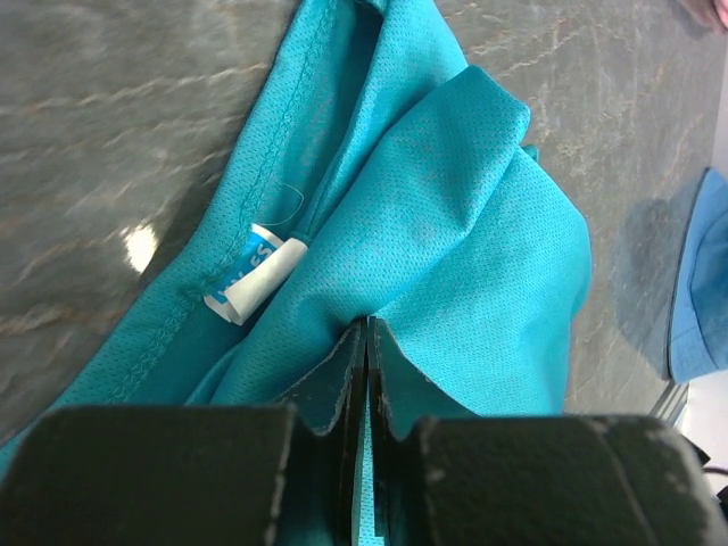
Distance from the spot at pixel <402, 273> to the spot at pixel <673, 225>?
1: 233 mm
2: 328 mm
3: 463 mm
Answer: 3: 463 mm
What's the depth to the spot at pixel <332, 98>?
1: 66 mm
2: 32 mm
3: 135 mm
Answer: 3: 135 mm
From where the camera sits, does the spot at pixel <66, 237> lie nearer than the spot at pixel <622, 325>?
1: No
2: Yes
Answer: 2: Yes
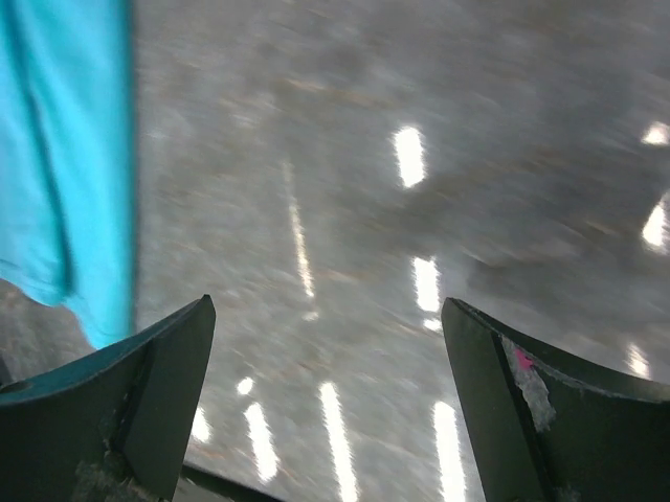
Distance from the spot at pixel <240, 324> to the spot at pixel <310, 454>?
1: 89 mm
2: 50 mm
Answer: 1: 89 mm
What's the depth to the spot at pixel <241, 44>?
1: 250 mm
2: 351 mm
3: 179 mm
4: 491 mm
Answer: 3: 179 mm
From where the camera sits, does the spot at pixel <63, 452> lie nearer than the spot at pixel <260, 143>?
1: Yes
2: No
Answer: 1: Yes
